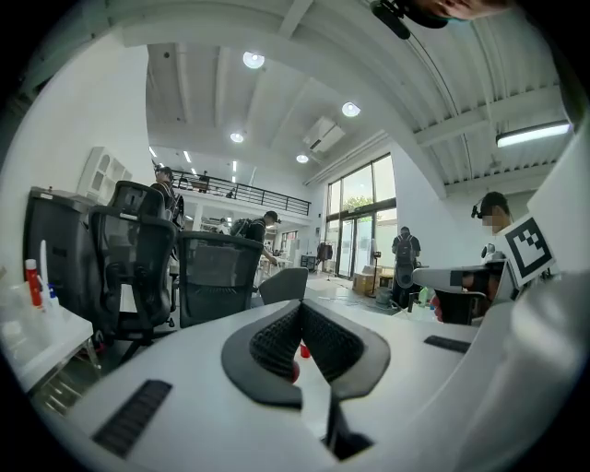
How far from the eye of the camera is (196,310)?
2.207 ft

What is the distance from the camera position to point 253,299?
122.2cm

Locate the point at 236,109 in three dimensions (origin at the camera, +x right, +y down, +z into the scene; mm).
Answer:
(-1999, -4129, 3498)

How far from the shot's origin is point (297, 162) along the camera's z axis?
19.963 ft

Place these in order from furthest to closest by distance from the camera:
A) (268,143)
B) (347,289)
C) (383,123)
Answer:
(268,143) → (347,289) → (383,123)

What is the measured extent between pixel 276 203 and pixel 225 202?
2.066m

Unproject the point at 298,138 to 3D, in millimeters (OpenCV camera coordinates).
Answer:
(52, -3623, 4731)

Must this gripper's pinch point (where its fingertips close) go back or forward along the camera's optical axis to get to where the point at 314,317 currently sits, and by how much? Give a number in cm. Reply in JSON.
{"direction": "back", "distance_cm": 2.3}

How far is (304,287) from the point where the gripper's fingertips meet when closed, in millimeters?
1110

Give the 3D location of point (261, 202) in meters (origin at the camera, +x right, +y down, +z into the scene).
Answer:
(-1.459, -1.288, 5.574)

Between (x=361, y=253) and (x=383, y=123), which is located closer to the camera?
(x=383, y=123)

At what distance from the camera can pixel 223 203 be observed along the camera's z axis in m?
4.856

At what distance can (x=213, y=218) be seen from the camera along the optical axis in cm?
488.3

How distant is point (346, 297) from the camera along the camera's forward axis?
2799 mm

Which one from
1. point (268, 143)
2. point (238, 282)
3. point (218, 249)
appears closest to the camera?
point (218, 249)

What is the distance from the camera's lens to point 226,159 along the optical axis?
482.9 cm

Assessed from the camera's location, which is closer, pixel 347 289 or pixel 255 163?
pixel 347 289

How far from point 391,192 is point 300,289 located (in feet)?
13.754

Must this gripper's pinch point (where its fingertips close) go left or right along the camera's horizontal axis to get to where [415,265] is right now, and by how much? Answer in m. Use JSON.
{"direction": "right", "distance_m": 2.195}

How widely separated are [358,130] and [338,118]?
0.845 metres

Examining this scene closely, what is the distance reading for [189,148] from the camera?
3.923 m

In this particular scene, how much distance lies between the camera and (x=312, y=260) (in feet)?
18.701

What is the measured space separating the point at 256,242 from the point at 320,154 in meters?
5.870

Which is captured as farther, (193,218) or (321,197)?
(321,197)

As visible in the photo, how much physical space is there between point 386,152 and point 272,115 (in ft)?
13.066

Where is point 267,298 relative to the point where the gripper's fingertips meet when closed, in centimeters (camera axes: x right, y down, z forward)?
(-22.0, 42.0, 84.5)

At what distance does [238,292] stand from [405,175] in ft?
14.502
